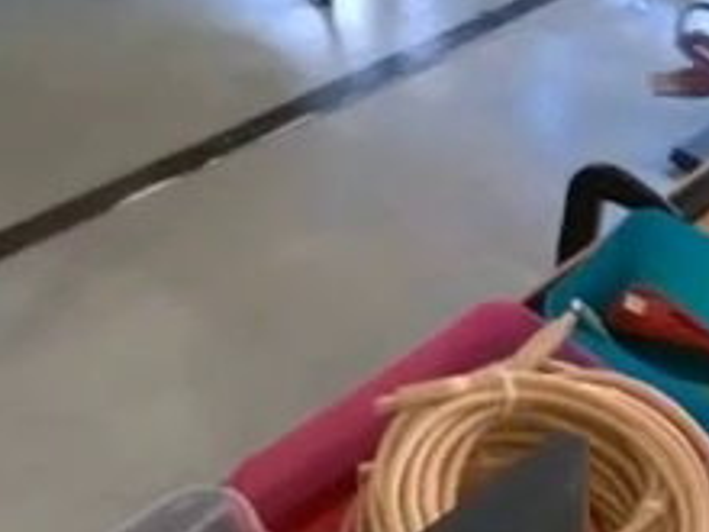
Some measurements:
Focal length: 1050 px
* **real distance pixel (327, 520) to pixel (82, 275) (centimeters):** 151
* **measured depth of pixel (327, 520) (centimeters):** 52
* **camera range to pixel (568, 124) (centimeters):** 235
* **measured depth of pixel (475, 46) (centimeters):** 262
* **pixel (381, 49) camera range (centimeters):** 258
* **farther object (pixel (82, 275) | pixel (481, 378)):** pixel (82, 275)
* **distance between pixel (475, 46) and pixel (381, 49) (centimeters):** 23
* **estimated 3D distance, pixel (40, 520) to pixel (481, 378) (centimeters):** 123
